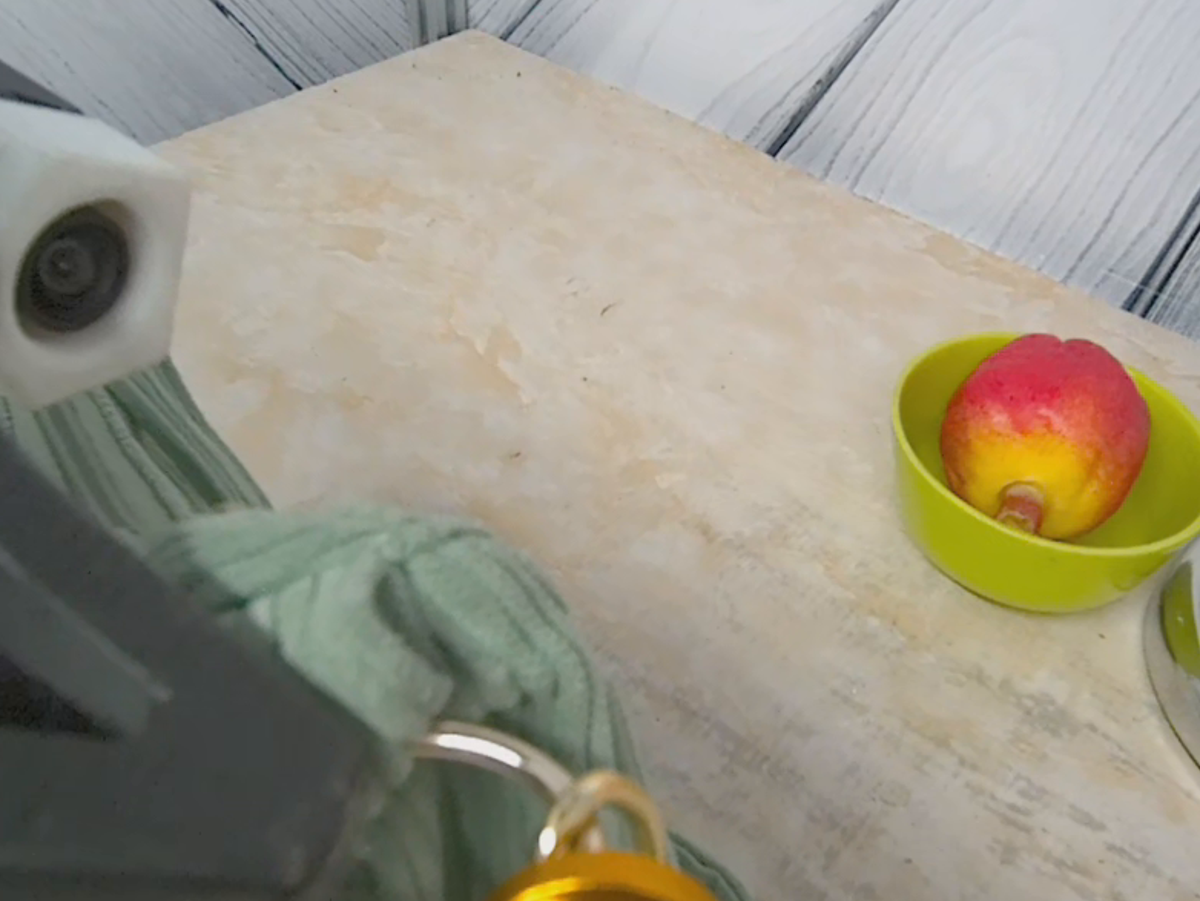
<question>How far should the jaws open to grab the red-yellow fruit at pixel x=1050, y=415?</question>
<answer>6.3 centimetres</answer>
